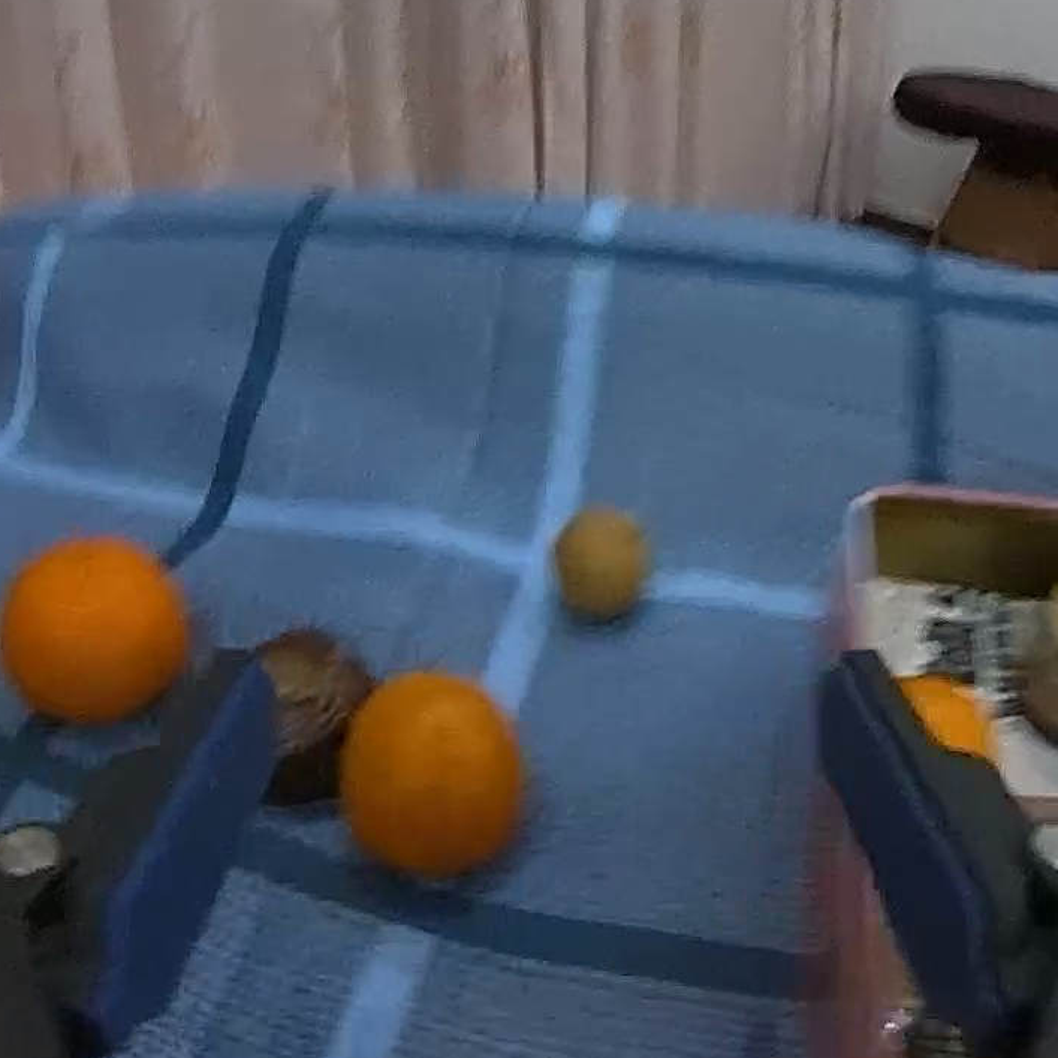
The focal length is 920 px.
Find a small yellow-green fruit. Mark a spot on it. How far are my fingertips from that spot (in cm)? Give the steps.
Where the fingertips would meet: pixel (546, 682), depth: about 12.9 cm
Small yellow-green fruit: pixel (602, 563), depth: about 22.1 cm
Forward = object depth - fingertip depth = 22.1 - 12.9 = 9.2 cm
Right of the fingertips: about 1.4 cm
Down from the fingertips: about -0.4 cm
Total distance = sqrt(forward^2 + right^2 + down^2) = sqrt(9.2^2 + 1.4^2 + (-0.4)^2) = 9.3 cm
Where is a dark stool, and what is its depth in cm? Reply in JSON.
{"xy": [1021, 151], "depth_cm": 166.2}
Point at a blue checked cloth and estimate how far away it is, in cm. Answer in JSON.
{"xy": [567, 1052], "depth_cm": 13.3}
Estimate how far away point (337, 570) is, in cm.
24.1
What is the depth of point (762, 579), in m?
0.237
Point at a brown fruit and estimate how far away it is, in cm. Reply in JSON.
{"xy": [309, 717], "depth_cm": 17.7}
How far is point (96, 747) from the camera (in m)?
0.188
